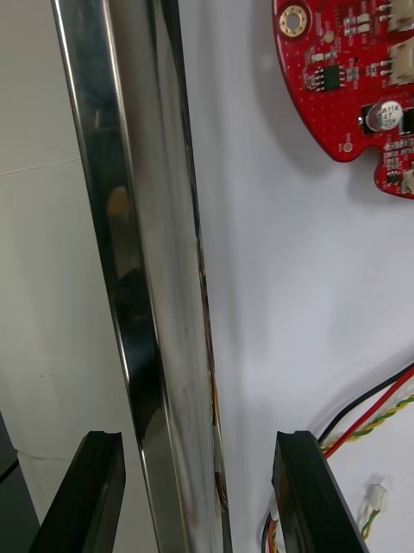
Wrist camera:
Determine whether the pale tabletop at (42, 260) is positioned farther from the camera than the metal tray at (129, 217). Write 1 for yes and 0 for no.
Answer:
1
